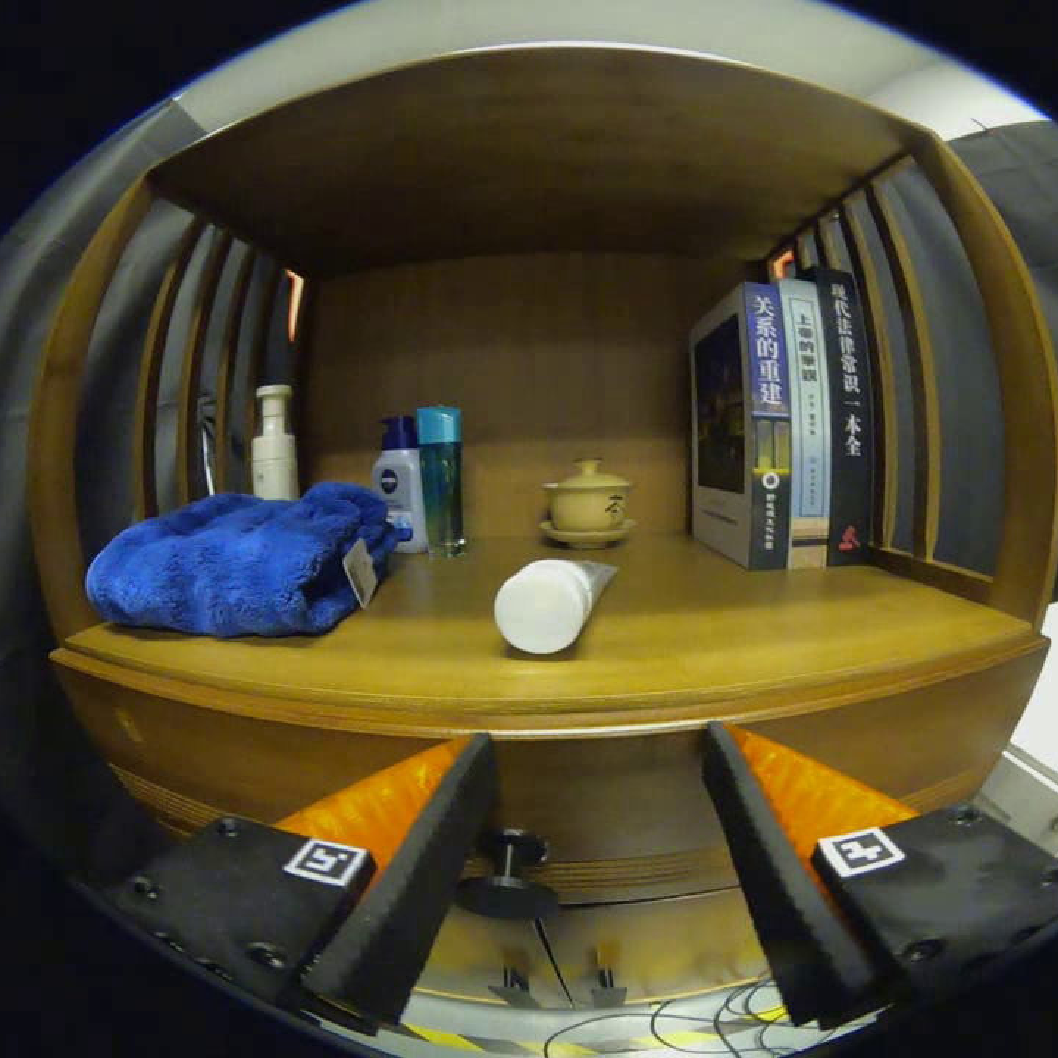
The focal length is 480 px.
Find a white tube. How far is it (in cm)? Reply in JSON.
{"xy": [548, 603], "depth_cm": 18.9}
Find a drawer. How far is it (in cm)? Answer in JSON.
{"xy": [582, 823], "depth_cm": 15.0}
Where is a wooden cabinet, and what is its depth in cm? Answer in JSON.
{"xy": [554, 736], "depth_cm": 14.6}
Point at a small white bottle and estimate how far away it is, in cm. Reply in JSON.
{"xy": [398, 484], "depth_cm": 42.0}
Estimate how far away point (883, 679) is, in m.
0.159
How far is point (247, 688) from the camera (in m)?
0.150
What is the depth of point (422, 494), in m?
0.418
